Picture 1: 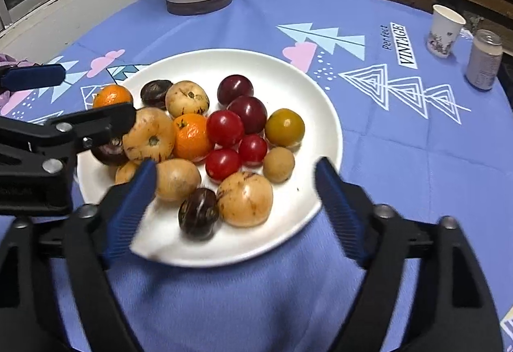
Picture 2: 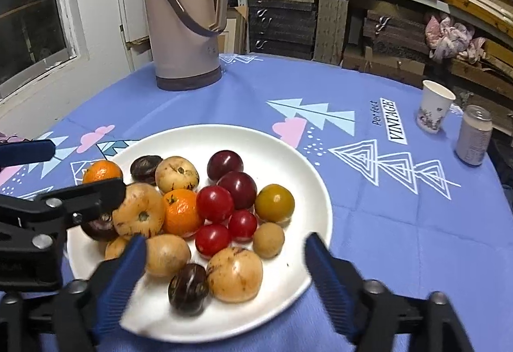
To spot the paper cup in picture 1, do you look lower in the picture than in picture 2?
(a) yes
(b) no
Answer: (b) no
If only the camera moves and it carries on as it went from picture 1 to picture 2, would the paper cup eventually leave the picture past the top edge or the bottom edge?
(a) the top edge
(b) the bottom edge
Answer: (b) the bottom edge
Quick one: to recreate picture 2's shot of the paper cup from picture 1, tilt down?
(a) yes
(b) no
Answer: (b) no
